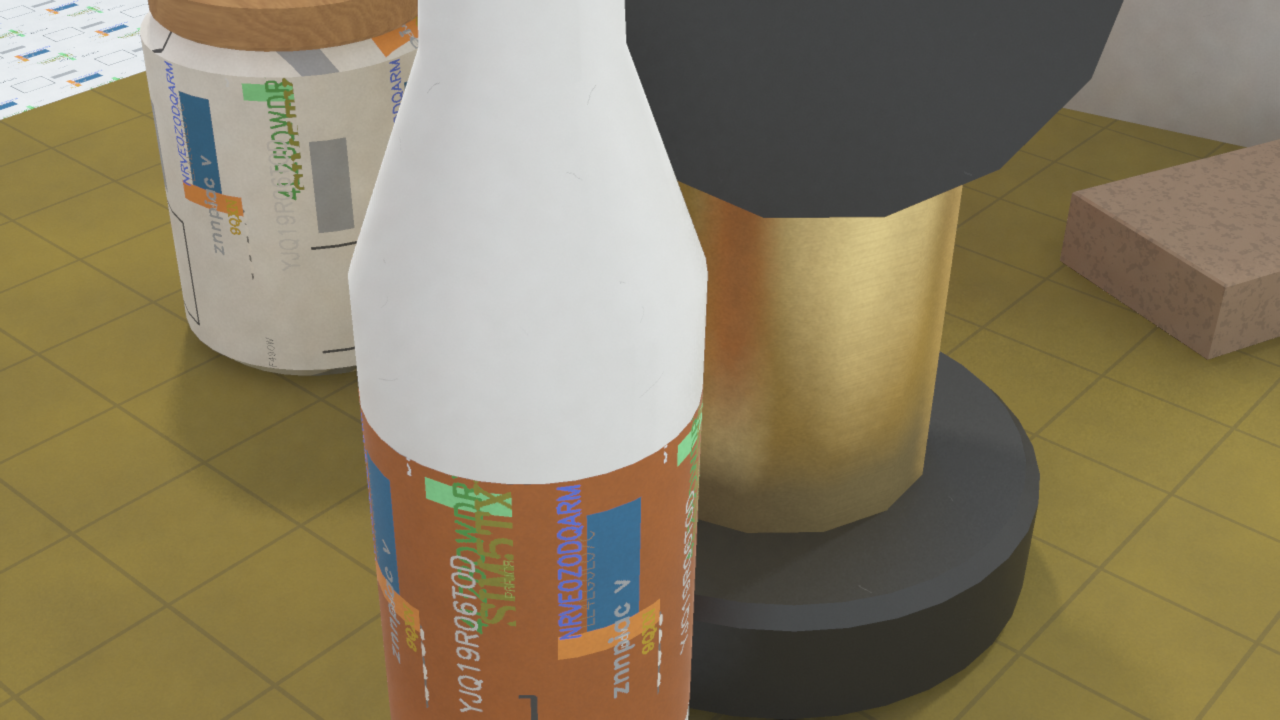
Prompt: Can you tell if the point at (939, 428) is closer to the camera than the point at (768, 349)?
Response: no

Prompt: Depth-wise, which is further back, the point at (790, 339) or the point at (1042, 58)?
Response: the point at (790, 339)

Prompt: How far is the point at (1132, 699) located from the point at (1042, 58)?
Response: 17 centimeters

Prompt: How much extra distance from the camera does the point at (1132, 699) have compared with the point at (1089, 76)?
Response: 8 centimeters

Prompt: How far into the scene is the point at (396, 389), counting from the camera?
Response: 25 centimeters

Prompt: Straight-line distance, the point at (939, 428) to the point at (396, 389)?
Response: 19 centimeters

